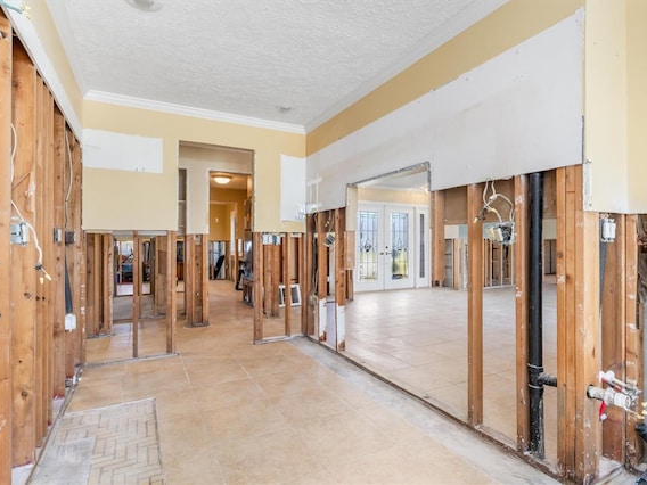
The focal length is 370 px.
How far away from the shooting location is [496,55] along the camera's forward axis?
2300mm

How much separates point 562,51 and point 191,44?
2.60 metres

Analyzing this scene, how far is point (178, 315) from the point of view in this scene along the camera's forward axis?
649 centimetres

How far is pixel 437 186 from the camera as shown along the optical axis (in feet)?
9.12

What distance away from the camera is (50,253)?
8.70 feet

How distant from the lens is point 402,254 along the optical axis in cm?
988

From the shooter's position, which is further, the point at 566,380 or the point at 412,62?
the point at 412,62

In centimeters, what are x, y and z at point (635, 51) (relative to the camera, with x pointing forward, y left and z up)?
(197, -169, 104)

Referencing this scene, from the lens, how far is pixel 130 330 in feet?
18.1

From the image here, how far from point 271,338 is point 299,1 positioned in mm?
3759

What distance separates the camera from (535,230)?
2106mm

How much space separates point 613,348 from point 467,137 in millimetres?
1546

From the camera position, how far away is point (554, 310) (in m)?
6.65

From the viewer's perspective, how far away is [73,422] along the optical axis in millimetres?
2729

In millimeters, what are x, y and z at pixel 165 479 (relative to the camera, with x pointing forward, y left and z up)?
(2074, 855, -1291)

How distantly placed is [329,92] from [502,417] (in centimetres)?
333

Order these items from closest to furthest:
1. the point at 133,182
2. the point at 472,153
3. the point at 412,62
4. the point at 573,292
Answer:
the point at 573,292 → the point at 472,153 → the point at 412,62 → the point at 133,182

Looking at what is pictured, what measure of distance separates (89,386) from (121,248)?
865cm

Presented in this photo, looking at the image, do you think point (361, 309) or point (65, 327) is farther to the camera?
point (361, 309)

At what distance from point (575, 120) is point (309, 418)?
8.22ft

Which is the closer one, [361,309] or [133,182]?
[133,182]

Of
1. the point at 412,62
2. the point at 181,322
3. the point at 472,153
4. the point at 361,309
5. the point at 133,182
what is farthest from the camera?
the point at 361,309

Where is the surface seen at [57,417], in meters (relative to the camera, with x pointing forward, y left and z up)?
(2.78, 1.91, -1.26)
